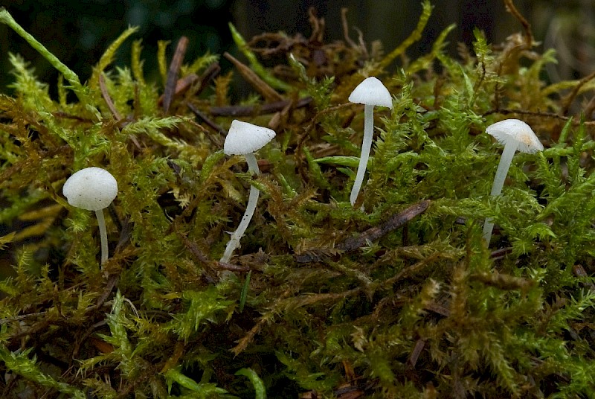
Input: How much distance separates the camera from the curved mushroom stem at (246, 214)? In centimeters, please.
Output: 13 cm
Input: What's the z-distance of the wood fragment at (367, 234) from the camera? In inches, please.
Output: 5 in
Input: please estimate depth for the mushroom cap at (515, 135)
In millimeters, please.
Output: 124 mm
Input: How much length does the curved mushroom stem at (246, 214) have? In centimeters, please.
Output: 2 cm
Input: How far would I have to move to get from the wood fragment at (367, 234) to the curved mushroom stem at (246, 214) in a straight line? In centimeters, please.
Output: 2 cm
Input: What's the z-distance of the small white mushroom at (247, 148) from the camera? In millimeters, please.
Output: 123 mm
